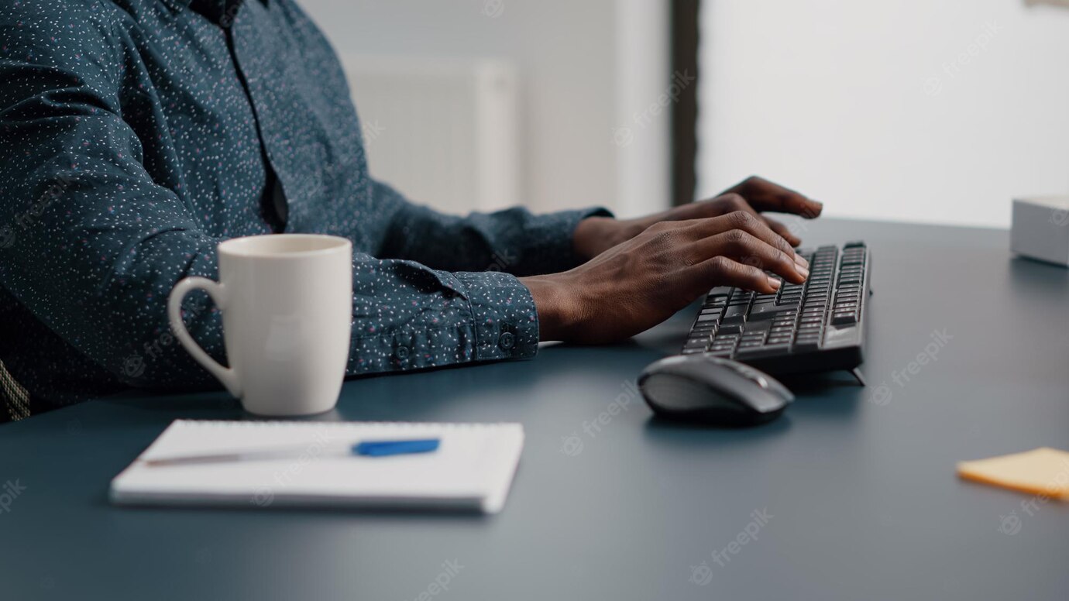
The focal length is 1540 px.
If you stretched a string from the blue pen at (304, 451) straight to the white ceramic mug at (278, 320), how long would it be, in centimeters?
9.1cm

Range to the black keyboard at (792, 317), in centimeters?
101.5cm

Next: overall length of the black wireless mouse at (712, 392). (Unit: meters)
0.089m

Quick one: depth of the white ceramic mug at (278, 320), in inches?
34.7in

